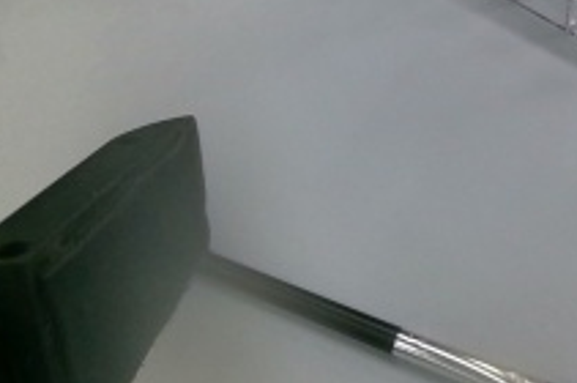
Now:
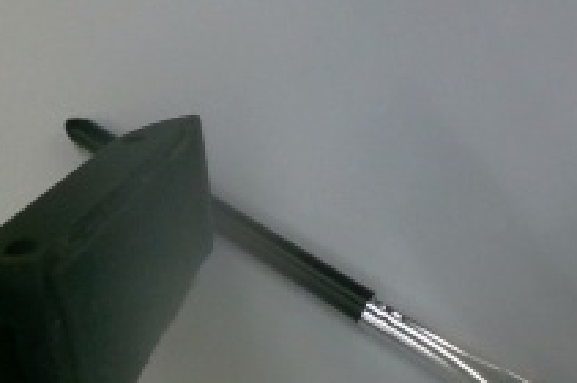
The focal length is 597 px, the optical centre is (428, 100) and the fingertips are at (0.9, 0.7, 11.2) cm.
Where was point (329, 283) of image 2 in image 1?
[354, 318]
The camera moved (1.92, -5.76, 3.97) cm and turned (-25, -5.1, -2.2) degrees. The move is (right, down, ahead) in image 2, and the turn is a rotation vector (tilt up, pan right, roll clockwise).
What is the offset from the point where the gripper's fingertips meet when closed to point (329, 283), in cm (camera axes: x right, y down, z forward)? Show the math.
Match in image 1: (354, 318)
Lens distortion: small
Without the rotation = (354, 318) rotated by (25, 5.1, 2.2) degrees = (408, 46)
Shift in y = 46 − 283 = -237 px
Pixels from centre = 46 − 100 = -54 px
Depth = (focal length × move down − pixels from centre × move ahead) / shift = (597 × (-5.76) − (-54) × 3.97) / (-237) = (-3438.72 − (-214.38)) / (-237) = -3224.34 / (-237) = 13.6 cm
Right of the camera = (x − centre x) × depth / focal length = (329 − 428) × 13.6 / 597 = -2.3 cm
Down from the camera = (y − centre y) × depth / focal length = (283 − 100) × 13.6 / 597 = 4.2 cm
Offset = (right, down, depth) − fingertips = (-2.3, 4.2, 13.6) − (0.9, 0.7, 11.2) = (-3.2, 3.5, 2.4) cm
Between the fingers? no
